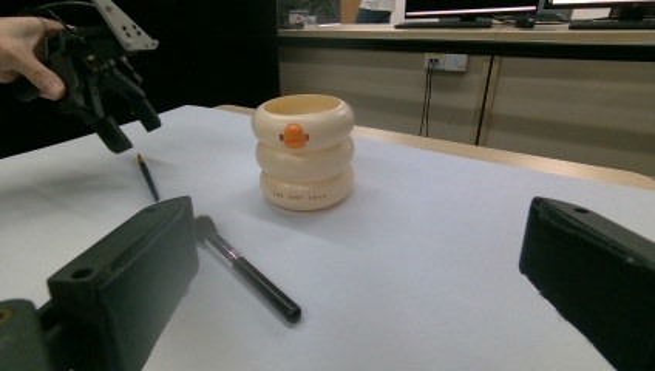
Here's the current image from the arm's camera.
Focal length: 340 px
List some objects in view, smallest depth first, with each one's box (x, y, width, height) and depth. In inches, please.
black pen: [195, 215, 106, 108], 11.7 in
cream duck cup: [252, 94, 102, 116], 11.9 in
white wall socket: [423, 53, 45, 20], 55.8 in

